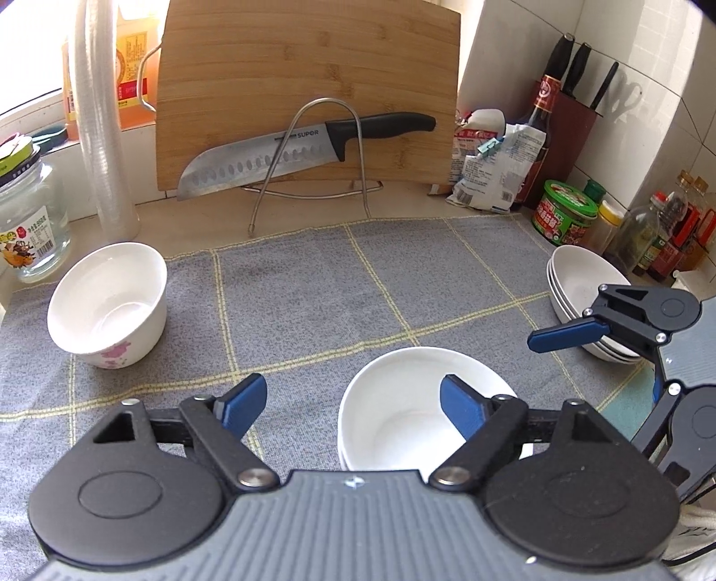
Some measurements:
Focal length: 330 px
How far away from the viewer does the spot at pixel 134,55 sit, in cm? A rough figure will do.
23cm

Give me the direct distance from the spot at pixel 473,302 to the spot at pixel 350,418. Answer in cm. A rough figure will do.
22cm

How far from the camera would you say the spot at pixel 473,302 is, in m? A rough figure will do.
0.34m

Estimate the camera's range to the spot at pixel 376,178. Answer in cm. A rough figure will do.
38cm

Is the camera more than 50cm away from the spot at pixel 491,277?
nope

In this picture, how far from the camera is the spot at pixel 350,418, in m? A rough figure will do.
0.17m

